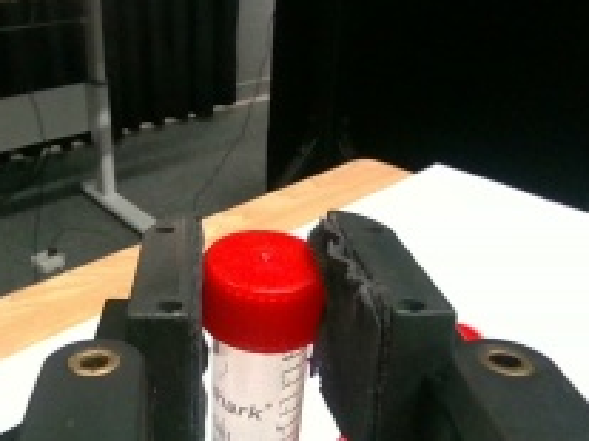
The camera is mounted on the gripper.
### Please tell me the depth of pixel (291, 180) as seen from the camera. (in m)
Roughly 1.702 m from the viewpoint.

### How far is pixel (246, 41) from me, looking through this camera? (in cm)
About 280.4 cm from the camera.

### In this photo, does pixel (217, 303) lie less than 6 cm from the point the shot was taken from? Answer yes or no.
No.

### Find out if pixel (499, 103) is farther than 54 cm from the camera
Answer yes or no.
Yes.

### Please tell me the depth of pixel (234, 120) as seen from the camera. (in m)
Its depth is about 2.736 m.

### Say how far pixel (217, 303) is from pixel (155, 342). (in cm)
I get 1.4 cm.

